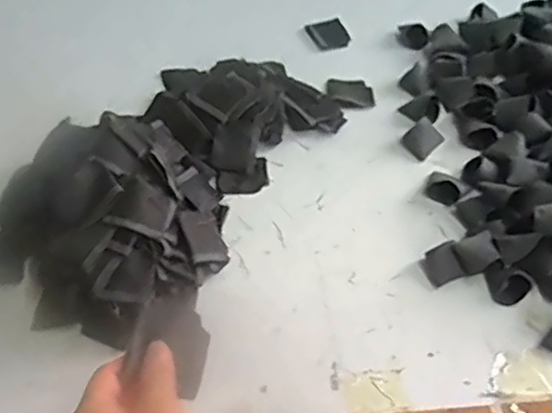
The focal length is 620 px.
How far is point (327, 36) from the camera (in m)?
0.799
